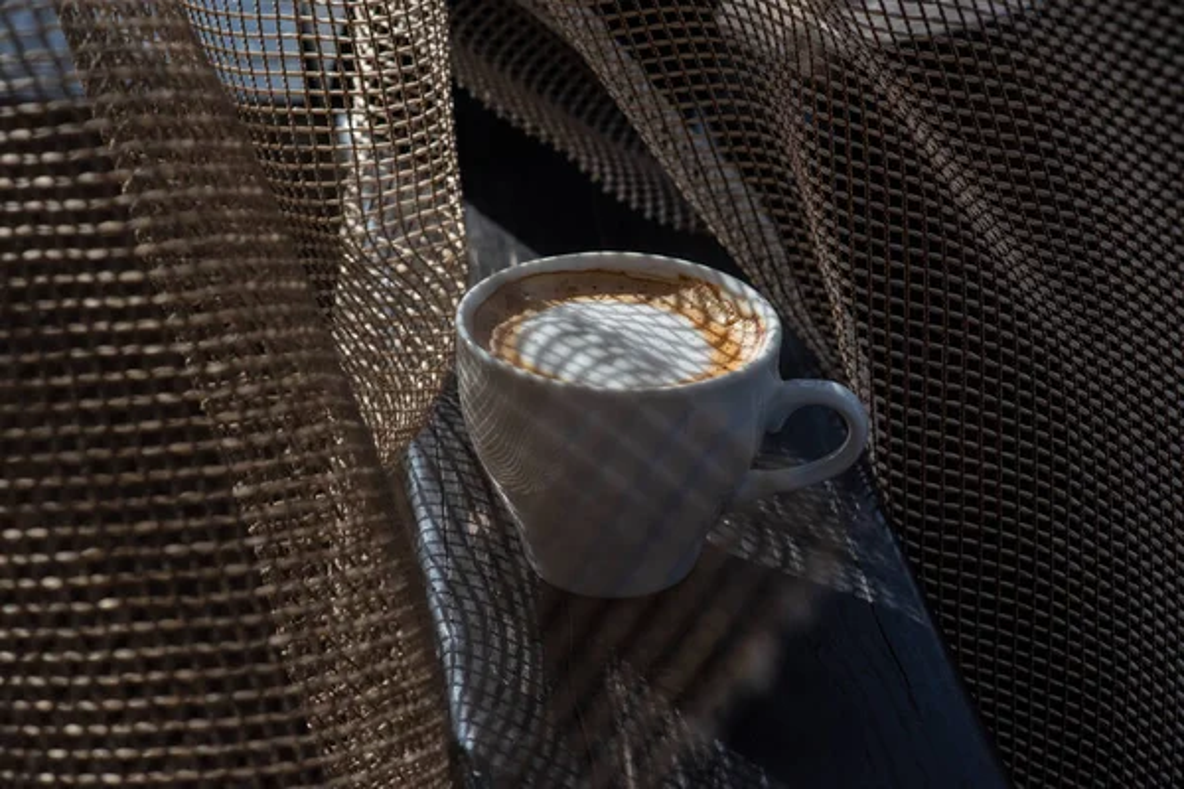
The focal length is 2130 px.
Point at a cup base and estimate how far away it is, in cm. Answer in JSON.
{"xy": [620, 588], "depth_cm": 62.3}
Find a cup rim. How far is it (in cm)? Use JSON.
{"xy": [622, 267], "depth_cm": 66.9}
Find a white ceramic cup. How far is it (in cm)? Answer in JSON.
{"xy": [634, 442], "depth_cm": 58.6}
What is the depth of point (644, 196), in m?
0.863
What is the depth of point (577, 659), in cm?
60.6
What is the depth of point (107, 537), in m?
0.499
